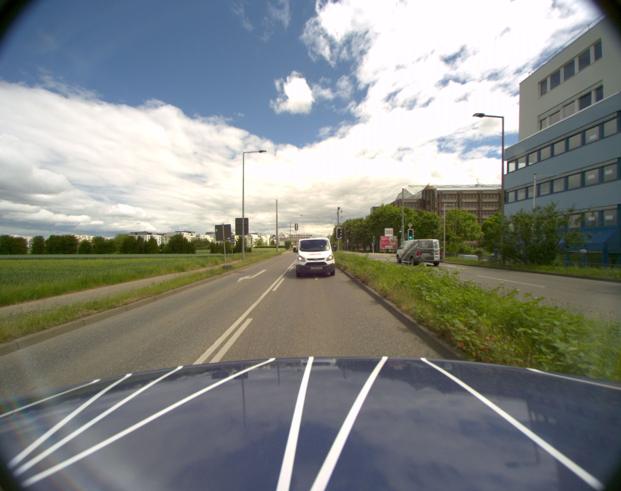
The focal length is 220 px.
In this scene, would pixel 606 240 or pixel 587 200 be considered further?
pixel 587 200

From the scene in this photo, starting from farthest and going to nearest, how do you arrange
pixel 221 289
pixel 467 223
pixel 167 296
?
pixel 467 223
pixel 221 289
pixel 167 296

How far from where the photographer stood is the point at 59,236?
57.7 meters

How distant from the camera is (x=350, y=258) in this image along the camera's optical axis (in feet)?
51.0

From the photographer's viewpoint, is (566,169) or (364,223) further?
(364,223)

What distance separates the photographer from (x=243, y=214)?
19.5 m

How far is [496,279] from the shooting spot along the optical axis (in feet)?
34.2

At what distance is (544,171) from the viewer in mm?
22435

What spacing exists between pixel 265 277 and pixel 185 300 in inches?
201

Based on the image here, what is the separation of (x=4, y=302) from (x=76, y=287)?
115 inches

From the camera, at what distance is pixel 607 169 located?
20344 mm

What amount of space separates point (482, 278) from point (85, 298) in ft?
62.7

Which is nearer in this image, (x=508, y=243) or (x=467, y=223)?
(x=508, y=243)

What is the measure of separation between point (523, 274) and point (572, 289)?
449cm

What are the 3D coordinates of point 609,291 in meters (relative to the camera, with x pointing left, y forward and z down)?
(-10.30, 7.54, 1.50)

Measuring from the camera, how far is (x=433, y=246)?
14.0 metres

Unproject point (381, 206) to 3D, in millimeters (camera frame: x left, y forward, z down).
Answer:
(-21383, 66656, -12526)

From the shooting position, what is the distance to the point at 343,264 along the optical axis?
14222mm

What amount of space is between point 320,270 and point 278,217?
34636mm

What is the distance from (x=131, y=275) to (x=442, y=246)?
21089 millimetres

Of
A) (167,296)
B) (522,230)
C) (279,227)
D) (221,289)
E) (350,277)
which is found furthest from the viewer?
(279,227)

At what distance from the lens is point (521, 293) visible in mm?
7396

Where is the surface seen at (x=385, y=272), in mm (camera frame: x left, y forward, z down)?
(-2673, 7944, 894)
